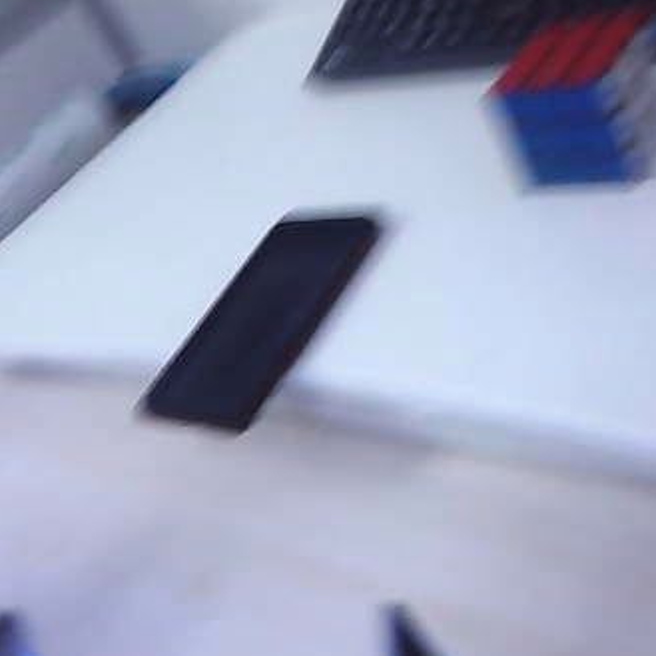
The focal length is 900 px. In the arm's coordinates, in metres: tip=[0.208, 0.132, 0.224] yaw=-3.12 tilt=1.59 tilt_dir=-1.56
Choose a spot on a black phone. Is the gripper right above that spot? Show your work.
Black phone: pixel (266, 318)
Going straight down, the gripper lands: below the picture
Gap right in the picture: about -0.081 m
Gap up in the picture: about 0.310 m
Picture right, in the arm's axes = (cos(yaw), sin(yaw)) = (cos(-3.12), sin(-3.12)) = (-1.000, -0.022)
Picture up, in the arm's axes = (-sin(yaw), cos(yaw)) = (0.022, -1.000)
Move = gap right * picture right + gap up * picture up = -0.081 * (-1.000, -0.022) + 0.310 * (0.022, -1.000) = (0.088, -0.308) m
Target = tip + move = (0.208, 0.132) + (0.088, -0.308) = (0.296, -0.176) m
Distance to move = sqrt(0.088^2 + (-0.308)^2) = 0.320 m
Lined up (within 0.02 m)? 0.320 >= 0.02, so no
